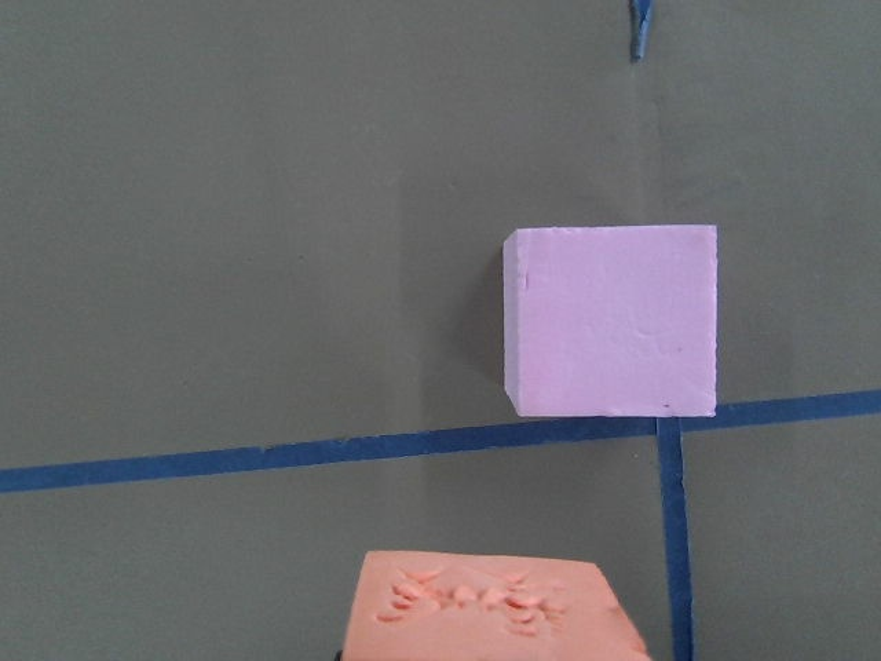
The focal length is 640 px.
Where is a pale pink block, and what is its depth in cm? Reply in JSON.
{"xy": [610, 306], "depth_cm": 19.8}
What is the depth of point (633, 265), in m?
0.20
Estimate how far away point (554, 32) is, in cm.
24.8
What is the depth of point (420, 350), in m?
0.26
